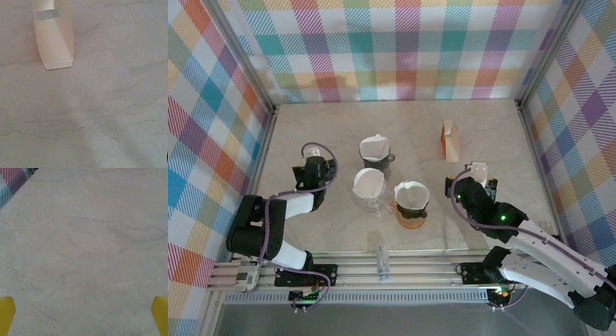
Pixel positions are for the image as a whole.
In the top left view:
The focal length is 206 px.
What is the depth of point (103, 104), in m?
0.316
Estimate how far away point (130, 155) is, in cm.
27.4
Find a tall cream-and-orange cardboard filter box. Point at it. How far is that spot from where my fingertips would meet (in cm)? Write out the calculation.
Where the fingertips would meet: pixel (67, 149), depth ≈ 9.3 cm
Tall cream-and-orange cardboard filter box: pixel (53, 24), depth ≈ 31.4 cm
Ahead = object depth - fingertip depth = 31.4 - 9.3 = 22.1 cm
Right of the fingertips ≈ -1.9 cm
Down from the fingertips ≈ -10.8 cm
Total distance = √(ahead² + right² + down²) = √(22.1² + (-1.9)² + (-10.8)²) = 24.7 cm
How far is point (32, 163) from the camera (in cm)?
26.7
